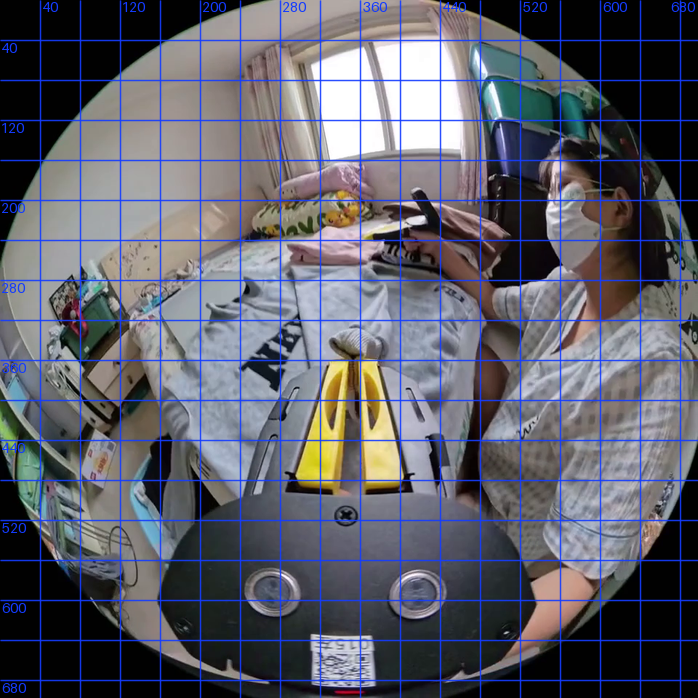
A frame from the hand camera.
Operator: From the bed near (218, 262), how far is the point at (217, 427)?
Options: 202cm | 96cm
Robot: 202cm
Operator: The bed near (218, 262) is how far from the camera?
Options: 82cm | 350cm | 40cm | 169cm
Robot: 169cm
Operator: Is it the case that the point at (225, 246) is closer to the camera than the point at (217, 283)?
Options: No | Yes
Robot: No
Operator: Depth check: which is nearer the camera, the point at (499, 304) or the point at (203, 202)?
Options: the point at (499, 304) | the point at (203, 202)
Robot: the point at (499, 304)
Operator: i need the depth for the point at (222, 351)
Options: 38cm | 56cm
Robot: 56cm
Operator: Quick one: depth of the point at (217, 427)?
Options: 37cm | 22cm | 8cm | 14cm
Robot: 37cm
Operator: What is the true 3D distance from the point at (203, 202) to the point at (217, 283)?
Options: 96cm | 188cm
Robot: 188cm
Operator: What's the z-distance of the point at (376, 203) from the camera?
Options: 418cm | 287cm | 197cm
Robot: 197cm
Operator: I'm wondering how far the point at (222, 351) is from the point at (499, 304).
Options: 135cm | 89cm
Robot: 89cm
